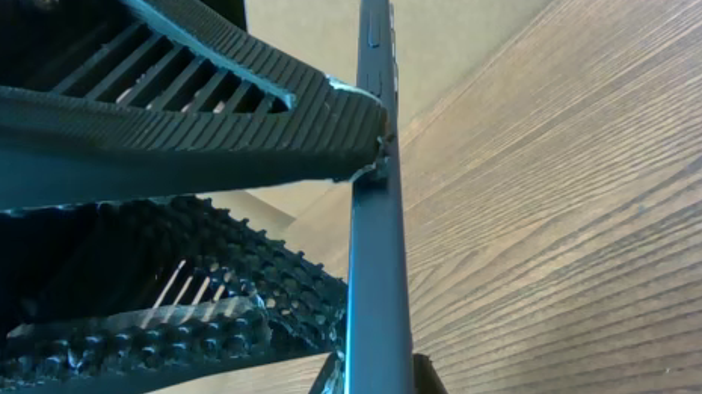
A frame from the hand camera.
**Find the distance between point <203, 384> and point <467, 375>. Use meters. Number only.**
0.681

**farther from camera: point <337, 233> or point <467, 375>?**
point <337, 233>

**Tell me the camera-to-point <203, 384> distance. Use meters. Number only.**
0.879

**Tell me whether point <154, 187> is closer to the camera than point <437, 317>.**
yes

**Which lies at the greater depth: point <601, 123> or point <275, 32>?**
point <275, 32>

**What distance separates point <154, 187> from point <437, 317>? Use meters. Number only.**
0.349

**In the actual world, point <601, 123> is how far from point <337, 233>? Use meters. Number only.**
0.455

